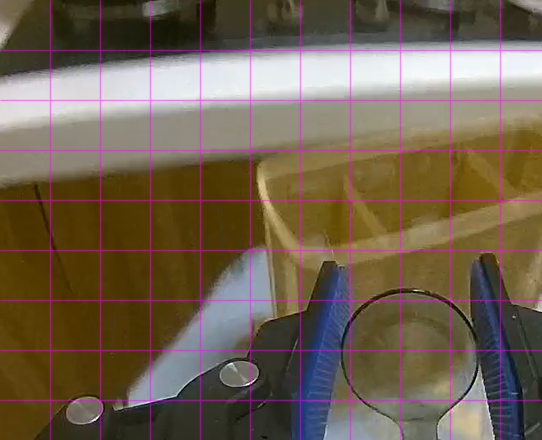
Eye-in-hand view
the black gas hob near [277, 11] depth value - 0.503 m
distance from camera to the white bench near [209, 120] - 0.397 m
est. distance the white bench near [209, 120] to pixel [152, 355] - 0.306 m
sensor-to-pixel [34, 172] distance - 0.387 m
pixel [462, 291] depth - 0.264 m
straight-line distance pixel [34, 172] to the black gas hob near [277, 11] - 0.289 m
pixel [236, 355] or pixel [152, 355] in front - Pixel [236, 355]
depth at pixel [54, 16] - 0.551 m
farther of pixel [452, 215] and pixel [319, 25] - Pixel [319, 25]
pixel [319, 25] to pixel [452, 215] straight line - 0.296 m
